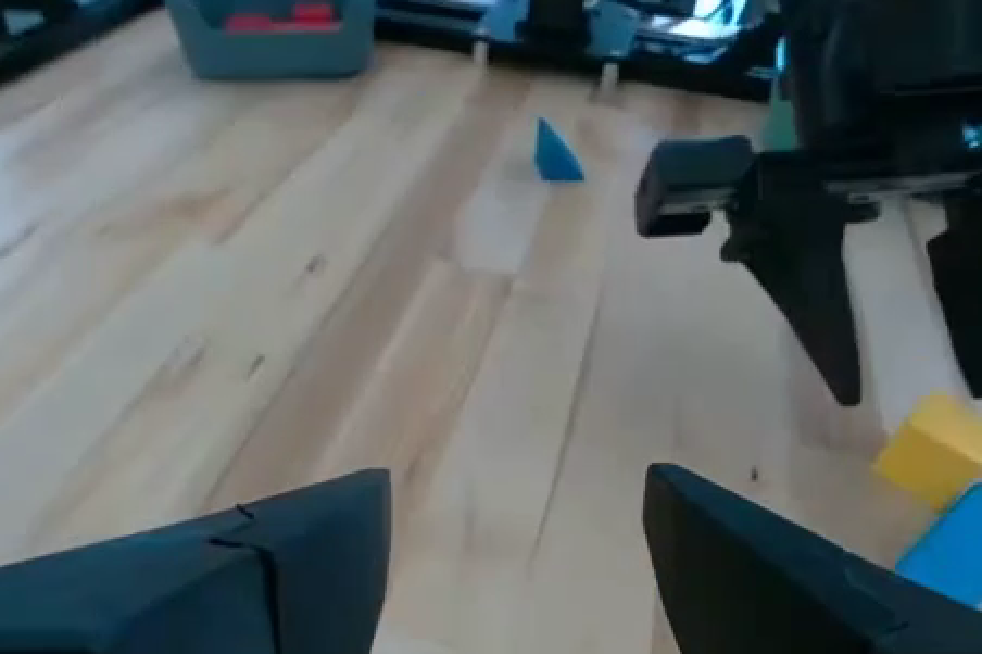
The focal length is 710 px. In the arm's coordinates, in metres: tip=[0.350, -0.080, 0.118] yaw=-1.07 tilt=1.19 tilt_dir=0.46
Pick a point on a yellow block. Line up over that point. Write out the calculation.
Yellow block: pixel (937, 455)
Spot straight below the gripper: below the image
Error right in the image ~ 0.185 m
Error up in the image ~ 0.109 m
Image right, in the arm's axes = (cos(yaw), sin(yaw)) = (cos(-1.07), sin(-1.07)) = (0.480, -0.877)
Image up, in the arm's axes = (-sin(yaw), cos(yaw)) = (0.877, 0.480)
Move = error right * image right + error up * image up = 0.185 * (0.480, -0.877) + 0.109 * (0.877, 0.480) = (0.184, -0.110) m
Goal = tip + move = (0.350, -0.080) + (0.184, -0.110) = (0.534, -0.190) m
Distance to move = sqrt(0.184**2 + (-0.110)**2) = 0.214 m
Lined up to begin with (within 0.02 m)? 0.214 >= 0.02, so no
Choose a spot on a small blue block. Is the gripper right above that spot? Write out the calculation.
Small blue block: pixel (967, 552)
Spot straight below the gripper: below the image
Error right in the image ~ 0.181 m
Error up in the image ~ 0.071 m
Image right, in the arm's axes = (cos(yaw), sin(yaw)) = (cos(-1.07), sin(-1.07)) = (0.480, -0.877)
Image up, in the arm's axes = (-sin(yaw), cos(yaw)) = (0.877, 0.480)
Move = error right * image right + error up * image up = 0.181 * (0.480, -0.877) + 0.071 * (0.877, 0.480) = (0.149, -0.125) m
Goal = tip + move = (0.350, -0.080) + (0.149, -0.125) = (0.499, -0.205) m
Distance to move = sqrt(0.149**2 + (-0.125)**2) = 0.194 m
Lined up (within 0.02 m)? 0.194 >= 0.02, so no
